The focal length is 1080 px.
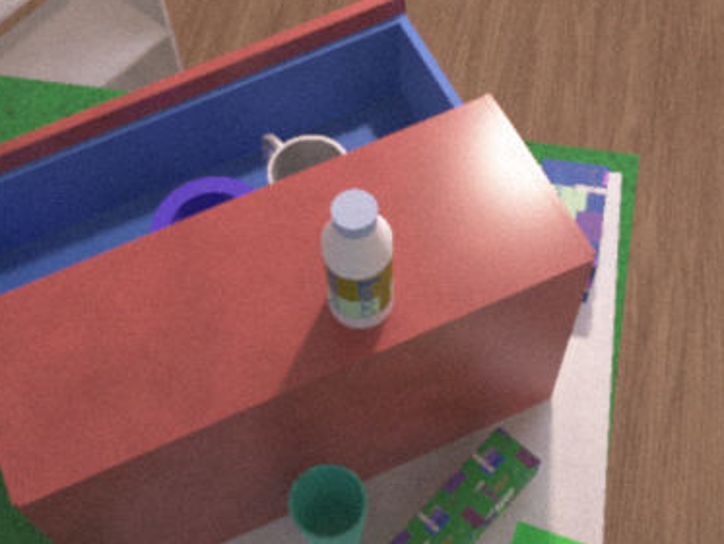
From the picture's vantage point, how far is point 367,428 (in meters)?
0.900

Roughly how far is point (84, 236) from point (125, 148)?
10.1 centimetres

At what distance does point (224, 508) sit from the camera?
0.909m

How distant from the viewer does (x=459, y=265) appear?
0.815 m

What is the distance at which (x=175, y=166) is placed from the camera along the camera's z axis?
0.996 meters

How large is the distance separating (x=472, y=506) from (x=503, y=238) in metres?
0.269

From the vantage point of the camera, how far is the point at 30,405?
77.0 cm

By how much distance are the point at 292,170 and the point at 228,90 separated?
0.293 feet

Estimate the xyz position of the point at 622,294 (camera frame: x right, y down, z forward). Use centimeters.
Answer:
(26.0, 2.3, 110.1)

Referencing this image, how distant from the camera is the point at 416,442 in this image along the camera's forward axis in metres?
0.982

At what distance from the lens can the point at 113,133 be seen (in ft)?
3.042

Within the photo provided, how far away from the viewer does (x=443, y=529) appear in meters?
0.949

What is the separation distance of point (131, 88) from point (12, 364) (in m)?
1.715

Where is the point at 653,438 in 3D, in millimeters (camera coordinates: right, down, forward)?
(525, 301, 1979)

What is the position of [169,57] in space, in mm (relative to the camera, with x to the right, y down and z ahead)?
(-391, -437, 2186)

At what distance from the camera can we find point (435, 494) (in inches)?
38.00
